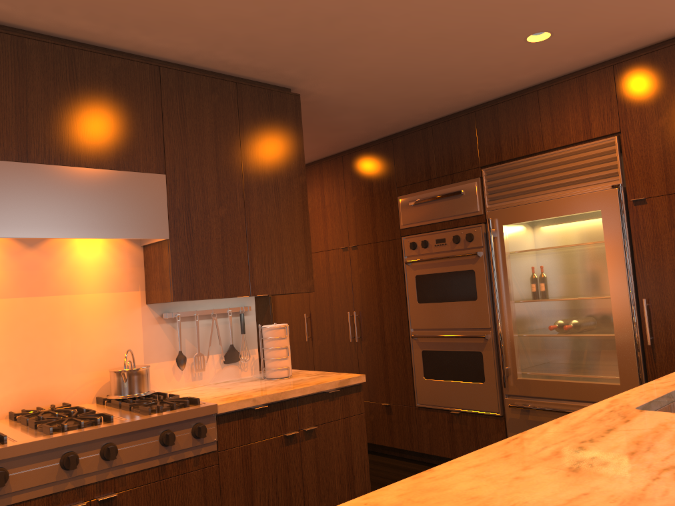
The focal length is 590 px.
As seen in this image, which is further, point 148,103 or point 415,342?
point 415,342

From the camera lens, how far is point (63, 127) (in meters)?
2.59

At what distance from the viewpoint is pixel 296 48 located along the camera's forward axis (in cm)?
296

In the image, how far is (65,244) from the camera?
112 inches

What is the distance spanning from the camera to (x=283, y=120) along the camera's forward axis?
341 centimetres

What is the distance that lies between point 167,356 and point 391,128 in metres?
2.46

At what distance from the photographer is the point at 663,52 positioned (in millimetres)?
3202

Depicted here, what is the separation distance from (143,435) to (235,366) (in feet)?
3.52

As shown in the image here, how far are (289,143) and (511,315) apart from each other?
1.82 m

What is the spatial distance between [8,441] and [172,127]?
1575mm

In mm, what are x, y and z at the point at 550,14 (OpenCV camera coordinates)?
(1010, -1132, 2802)

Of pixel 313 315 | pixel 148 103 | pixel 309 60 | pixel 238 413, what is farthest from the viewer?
pixel 313 315

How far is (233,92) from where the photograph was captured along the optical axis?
10.5ft

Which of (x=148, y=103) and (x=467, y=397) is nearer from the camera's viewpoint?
(x=148, y=103)

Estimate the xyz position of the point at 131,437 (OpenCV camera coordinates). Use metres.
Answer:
(-0.80, 0.72, 2.29)

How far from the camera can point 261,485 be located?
267cm

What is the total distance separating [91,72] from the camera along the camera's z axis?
2696 millimetres

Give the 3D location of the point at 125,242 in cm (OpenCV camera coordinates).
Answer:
(-109, -5, 303)

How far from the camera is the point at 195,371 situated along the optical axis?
3.17m

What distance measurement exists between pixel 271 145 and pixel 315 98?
0.59 m

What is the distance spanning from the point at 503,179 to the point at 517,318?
0.93 m

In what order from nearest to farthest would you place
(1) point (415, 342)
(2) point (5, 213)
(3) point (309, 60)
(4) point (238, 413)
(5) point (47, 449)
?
(5) point (47, 449), (2) point (5, 213), (4) point (238, 413), (3) point (309, 60), (1) point (415, 342)

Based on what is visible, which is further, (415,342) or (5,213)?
(415,342)
